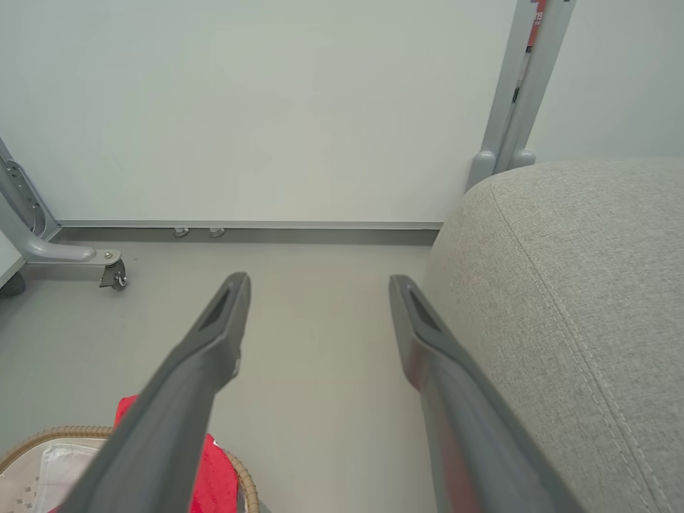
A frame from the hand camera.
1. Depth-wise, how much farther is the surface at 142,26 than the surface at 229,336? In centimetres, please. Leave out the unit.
47
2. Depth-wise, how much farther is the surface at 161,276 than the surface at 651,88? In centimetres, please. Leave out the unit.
18
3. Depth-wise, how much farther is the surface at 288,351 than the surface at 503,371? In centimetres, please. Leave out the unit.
36
